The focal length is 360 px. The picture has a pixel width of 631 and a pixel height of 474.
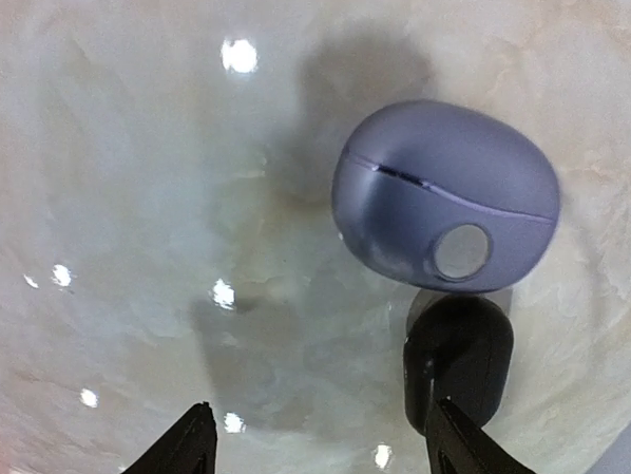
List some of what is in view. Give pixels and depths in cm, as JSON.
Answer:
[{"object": "closed lavender charging case", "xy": [447, 196], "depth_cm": 7.4}, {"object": "round silver button", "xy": [462, 251], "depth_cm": 8.0}]

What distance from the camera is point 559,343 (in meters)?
0.13

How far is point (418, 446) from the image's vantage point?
0.16 meters

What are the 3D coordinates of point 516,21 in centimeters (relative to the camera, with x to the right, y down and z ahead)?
(6.0, -6.4, 8.2)

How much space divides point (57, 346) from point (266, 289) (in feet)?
0.34

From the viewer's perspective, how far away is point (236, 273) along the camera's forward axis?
112 mm

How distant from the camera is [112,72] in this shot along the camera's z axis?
0.278 ft

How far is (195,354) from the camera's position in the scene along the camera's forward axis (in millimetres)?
126

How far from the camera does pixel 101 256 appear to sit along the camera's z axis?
0.11m

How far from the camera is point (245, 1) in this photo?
8.0cm

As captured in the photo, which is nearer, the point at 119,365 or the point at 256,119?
the point at 256,119

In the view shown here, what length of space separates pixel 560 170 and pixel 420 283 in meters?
0.07

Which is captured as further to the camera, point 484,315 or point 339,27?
point 484,315

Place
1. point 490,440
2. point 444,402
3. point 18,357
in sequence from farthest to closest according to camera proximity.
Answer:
point 18,357, point 444,402, point 490,440

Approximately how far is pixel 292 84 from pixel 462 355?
0.10 meters

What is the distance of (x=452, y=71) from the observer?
0.09 m

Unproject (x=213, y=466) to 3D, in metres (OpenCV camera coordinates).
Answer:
(-0.030, 0.066, 0.087)

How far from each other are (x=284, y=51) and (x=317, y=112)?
0.02 meters
